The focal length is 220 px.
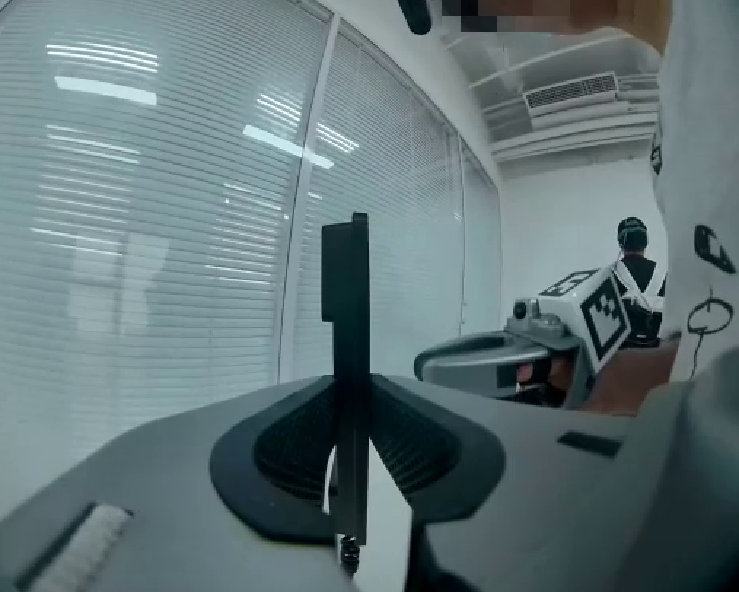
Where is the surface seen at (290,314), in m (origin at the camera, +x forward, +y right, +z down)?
(0.505, -0.187, 0.046)

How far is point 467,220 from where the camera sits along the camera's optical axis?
131.6 cm

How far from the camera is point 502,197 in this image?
2098mm

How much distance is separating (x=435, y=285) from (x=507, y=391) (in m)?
0.90

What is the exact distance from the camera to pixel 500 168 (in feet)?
6.89

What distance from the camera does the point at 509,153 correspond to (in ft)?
5.86

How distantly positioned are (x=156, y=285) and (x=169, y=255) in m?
0.07

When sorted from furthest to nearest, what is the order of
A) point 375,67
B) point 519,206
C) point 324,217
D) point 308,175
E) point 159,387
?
point 519,206
point 375,67
point 324,217
point 308,175
point 159,387

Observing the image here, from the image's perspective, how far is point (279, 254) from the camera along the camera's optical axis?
506mm

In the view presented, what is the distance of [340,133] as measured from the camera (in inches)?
23.46

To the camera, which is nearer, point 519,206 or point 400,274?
point 400,274

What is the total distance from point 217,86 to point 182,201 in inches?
12.74

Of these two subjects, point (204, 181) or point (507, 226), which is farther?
point (507, 226)

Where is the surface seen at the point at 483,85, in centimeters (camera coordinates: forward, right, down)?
(157.8, 126.1, -212.9)

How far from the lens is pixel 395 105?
0.79 m

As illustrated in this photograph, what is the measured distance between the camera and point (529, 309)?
0.726 ft

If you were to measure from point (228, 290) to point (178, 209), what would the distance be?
0.21m
